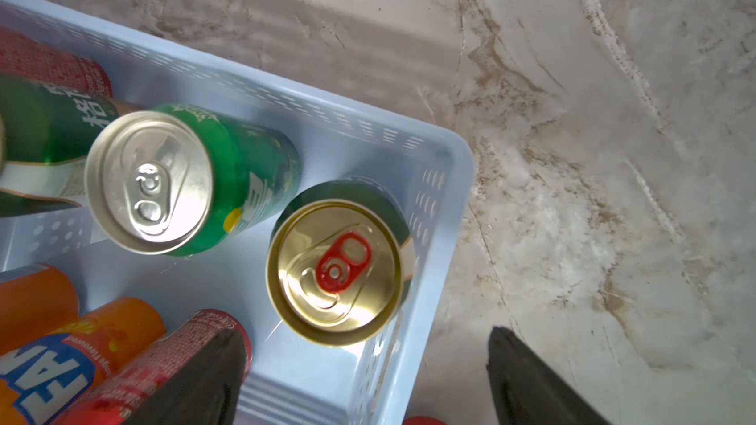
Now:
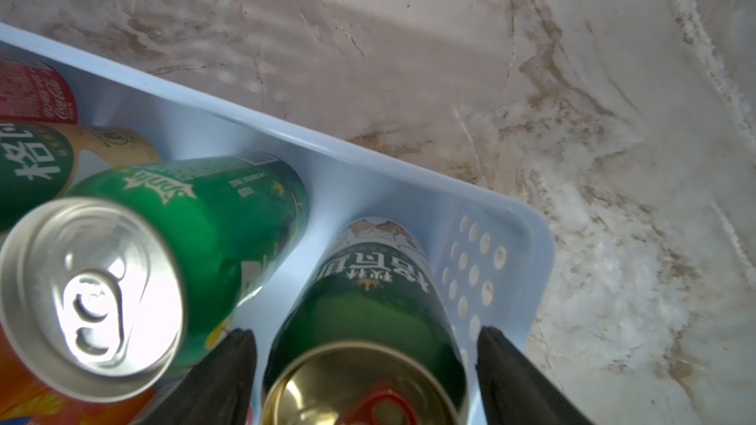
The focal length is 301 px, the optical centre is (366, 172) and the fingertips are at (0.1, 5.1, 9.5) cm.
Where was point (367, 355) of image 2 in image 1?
[340, 210]
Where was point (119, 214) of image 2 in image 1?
[170, 127]
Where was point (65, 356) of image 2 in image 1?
[125, 228]
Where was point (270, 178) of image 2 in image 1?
[270, 135]
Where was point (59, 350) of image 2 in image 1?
[121, 224]
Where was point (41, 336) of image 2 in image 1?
[110, 214]
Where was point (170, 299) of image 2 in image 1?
[203, 181]
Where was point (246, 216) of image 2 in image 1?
[253, 146]
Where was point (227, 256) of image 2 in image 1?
[240, 161]
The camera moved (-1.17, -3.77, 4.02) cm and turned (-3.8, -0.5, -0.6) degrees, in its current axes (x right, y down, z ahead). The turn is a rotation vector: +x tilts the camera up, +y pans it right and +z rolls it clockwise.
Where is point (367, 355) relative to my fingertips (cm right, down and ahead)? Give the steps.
Match in image 1: (340, 210)
Lens distortion: small
Corrected for the turn = (340, 210) rotated by (3.8, 0.5, 0.6) degrees = (343, 190)
Disparity in y = 190 - 355 = -165 px
Pixels from centre = 190 - 172 = 18 px
Depth = (focal length * move down - pixels from centre * move ahead) / disparity = (301 * (-3.77) - 18 * 4.02) / (-165) = (-1134.77 - 72.36) / (-165) = -1207.13 / (-165) = 7.3 cm
Right of the camera ≈ 0.0 cm
Down from the camera ≈ 4.1 cm
From the fingertips = (right, down, depth) - fingertips = (0.0, 4.1, 7.3) - (0.1, 5.1, 9.5) = (-0.1, -1.0, -2.2) cm
Between the fingers? no
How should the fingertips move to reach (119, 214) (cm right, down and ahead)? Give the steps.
Match in image 1: (170, 127)
Lens distortion: small
Corrected for the turn = (170, 127) rotated by (3.8, 0.5, 0.6) degrees = (172, 105)
Disparity in y = 105 - 214 = -109 px
Pixels from centre = 105 - 172 = -67 px
Depth = (focal length * move down - pixels from centre * move ahead) / disparity = (301 * (-3.77) - (-67) * 4.02) / (-109) = (-1134.77 - (-269.34)) / (-109) = -865.43 / (-109) = 7.9 cm
Right of the camera = (x - centre x) * depth / focal length = (119 - 366) * 7.9 / 301 = -6.5 cm
Down from the camera = (y - centre y) * depth / focal length = (214 - 172) * 7.9 / 301 = 1.1 cm
From the fingertips = (right, down, depth) - fingertips = (-6.5, 1.1, 7.9) - (0.1, 5.1, 9.5) = (-6.6, -4.0, -1.6) cm
Between the fingers? no
